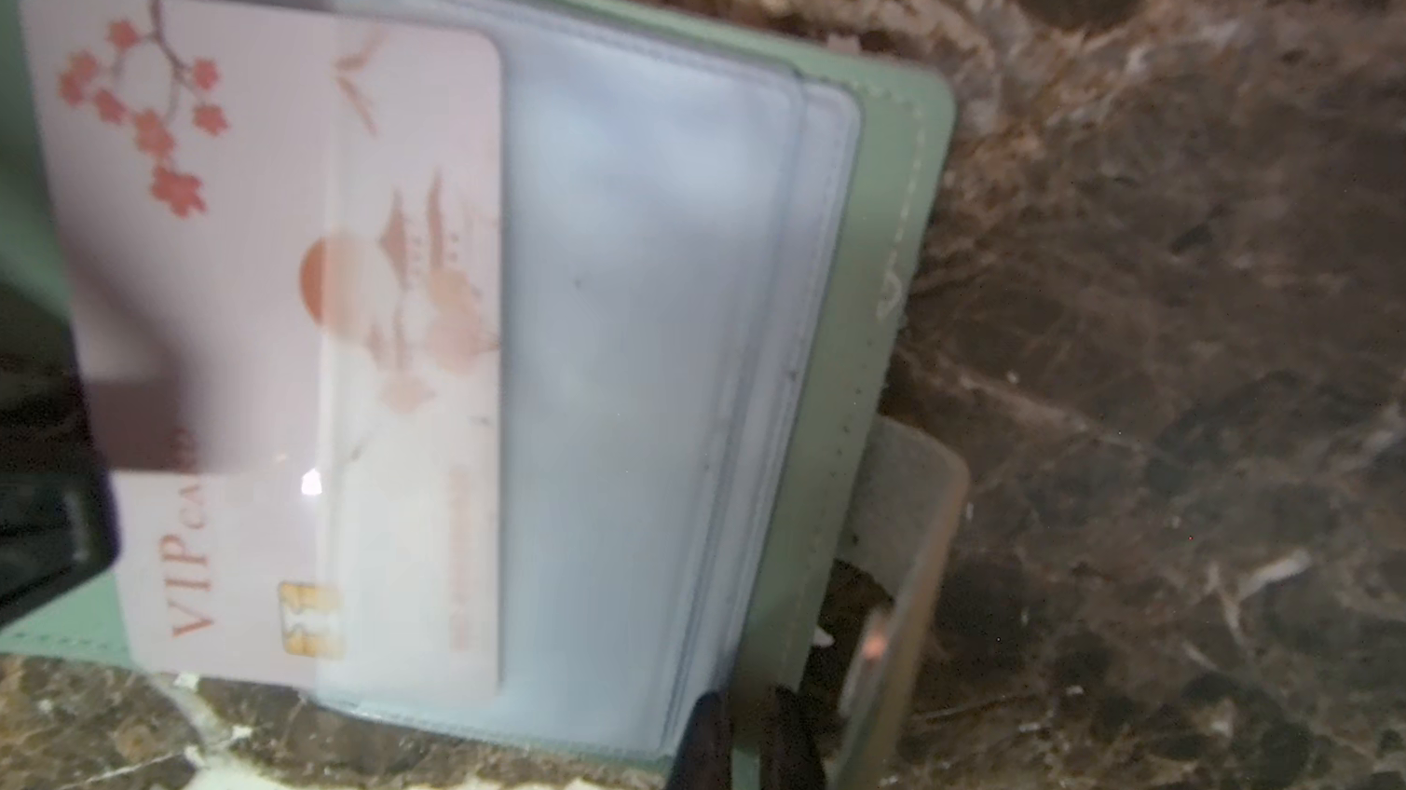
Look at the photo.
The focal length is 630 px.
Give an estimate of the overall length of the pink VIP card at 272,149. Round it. 0.09 m.
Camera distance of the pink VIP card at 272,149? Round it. 0.07 m.
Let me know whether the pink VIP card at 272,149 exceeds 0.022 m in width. Yes.
